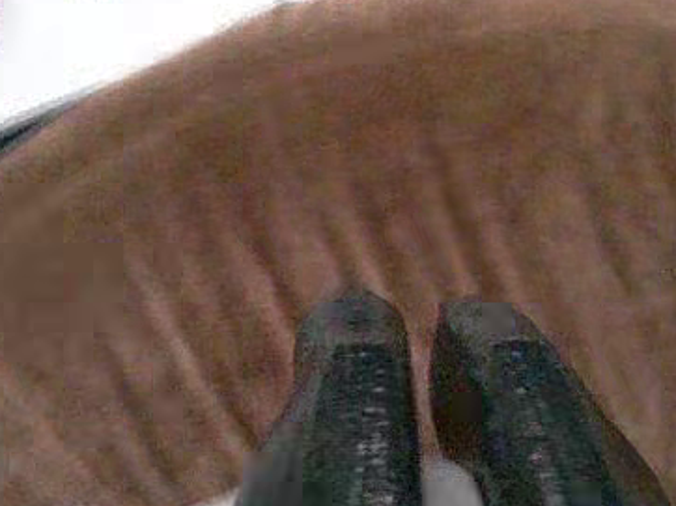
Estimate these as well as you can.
> Depth check: which is nearer the camera, pixel x=116, y=383 or pixel x=632, y=174?
pixel x=632, y=174
> What depth does the camera see pixel x=581, y=389 at?
2.9 in
> How far from pixel x=581, y=389 is pixel x=549, y=60?
14.0 in
> For this image, determine the depth of pixel x=4, y=480.
17.1 in
> What's the distance to pixel x=310, y=211 from the camera position?
16.8 in
